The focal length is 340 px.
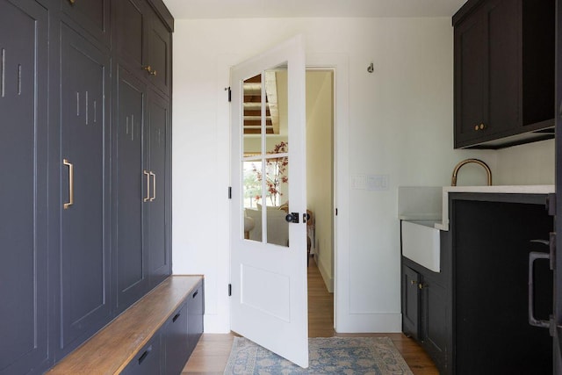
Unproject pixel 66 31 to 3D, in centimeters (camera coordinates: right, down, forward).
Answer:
(-87, -64, 137)

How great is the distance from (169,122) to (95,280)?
55.1 inches

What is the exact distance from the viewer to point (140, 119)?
6.92 feet

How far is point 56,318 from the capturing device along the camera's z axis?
1.30 metres

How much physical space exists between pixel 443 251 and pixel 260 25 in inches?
83.1

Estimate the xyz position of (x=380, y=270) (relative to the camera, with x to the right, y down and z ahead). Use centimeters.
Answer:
(79, 66, 266)

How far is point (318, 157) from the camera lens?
5020mm

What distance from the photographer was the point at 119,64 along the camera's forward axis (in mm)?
1834

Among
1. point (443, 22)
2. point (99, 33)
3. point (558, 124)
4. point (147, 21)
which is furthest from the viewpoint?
point (443, 22)

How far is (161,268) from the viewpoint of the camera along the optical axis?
2457 mm

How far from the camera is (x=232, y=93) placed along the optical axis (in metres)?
2.64

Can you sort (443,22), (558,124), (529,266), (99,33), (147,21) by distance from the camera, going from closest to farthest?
(558,124) < (529,266) < (99,33) < (147,21) < (443,22)

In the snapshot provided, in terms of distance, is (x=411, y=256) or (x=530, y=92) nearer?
(x=530, y=92)

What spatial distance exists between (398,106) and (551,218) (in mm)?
1306

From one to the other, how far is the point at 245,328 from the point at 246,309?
148 millimetres

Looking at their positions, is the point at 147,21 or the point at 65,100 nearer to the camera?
the point at 65,100

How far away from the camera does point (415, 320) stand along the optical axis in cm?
237

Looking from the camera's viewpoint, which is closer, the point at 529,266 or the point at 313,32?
the point at 529,266

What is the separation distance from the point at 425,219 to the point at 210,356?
1.86m

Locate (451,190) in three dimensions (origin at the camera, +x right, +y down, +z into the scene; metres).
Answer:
(0.92, 0.01, 1.82)

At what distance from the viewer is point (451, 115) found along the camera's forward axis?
8.71 feet

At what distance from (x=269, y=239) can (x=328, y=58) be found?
148 cm

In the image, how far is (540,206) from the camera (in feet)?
5.68
